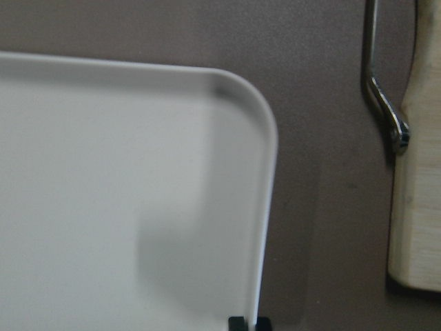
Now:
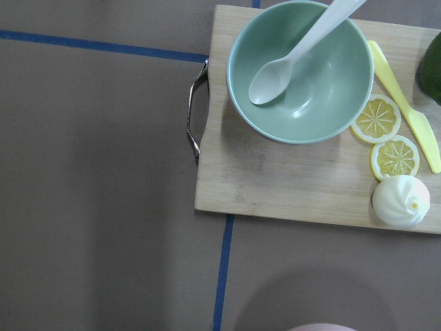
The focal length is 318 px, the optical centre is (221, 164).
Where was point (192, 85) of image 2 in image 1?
out of view
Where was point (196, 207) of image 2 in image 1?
[405, 279]
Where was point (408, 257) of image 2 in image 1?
out of view
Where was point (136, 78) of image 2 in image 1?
out of view
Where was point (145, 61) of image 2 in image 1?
out of view
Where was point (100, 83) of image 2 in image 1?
out of view
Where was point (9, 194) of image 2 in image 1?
out of view
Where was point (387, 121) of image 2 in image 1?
out of view
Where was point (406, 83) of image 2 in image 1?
out of view
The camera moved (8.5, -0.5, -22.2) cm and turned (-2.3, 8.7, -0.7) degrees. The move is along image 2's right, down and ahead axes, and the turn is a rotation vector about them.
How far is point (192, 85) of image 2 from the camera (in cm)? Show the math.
Same point in image 1: out of view, so can't triangulate
Depth ≈ 37.4 cm
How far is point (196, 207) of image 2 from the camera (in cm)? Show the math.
Same point in image 1: (405, 279)
Lens distortion: small
Corrected for the turn = (405, 279) rotated by (2.3, -8.7, 0.7) degrees = (342, 259)
Parallax in x = 342 - 196 = 146 px
Pixels from centre = 342 - 221 = 121 px
Depth = (focal length · move right - pixels from centre · move ahead) / parallax = (318 · 8.5 - 121 · (-22.2)) / 146 = (2703 - (-2686.2)) / 146 = 5389.2 / 146 = 36.9 cm
